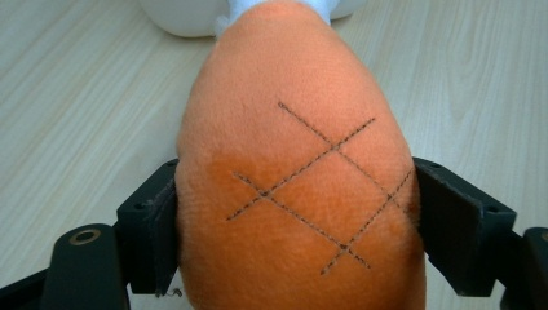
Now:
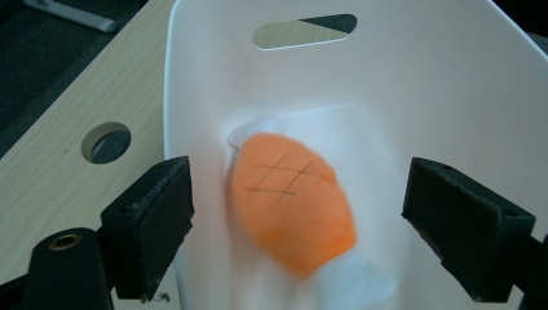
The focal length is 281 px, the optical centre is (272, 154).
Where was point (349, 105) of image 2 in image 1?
out of view
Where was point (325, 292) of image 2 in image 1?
out of view
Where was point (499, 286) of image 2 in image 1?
on the gripper
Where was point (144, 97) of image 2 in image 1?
out of view
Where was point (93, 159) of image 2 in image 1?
out of view
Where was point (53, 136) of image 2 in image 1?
out of view
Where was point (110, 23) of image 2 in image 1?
out of view
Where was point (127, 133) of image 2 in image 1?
out of view
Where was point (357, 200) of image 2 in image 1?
out of view
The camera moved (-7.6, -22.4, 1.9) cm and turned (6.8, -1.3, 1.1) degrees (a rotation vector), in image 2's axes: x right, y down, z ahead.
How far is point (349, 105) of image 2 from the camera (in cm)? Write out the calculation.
Match in image 1: out of view, so can't triangulate
Depth by eye ≈ 28.6 cm
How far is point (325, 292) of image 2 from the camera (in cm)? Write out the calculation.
Match in image 1: out of view, so can't triangulate
Depth by eye ≈ 22.0 cm
